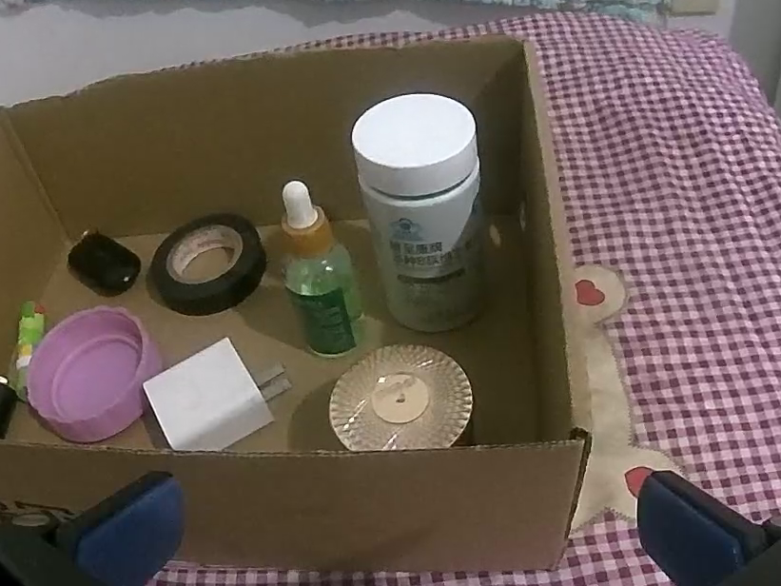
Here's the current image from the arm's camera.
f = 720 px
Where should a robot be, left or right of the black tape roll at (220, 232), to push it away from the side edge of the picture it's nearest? left
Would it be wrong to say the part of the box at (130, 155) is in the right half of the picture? yes
